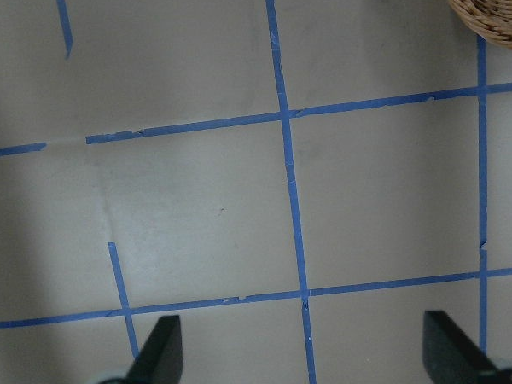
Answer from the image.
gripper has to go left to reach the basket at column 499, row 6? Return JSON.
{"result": false}
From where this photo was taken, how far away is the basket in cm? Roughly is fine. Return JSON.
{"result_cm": 44}
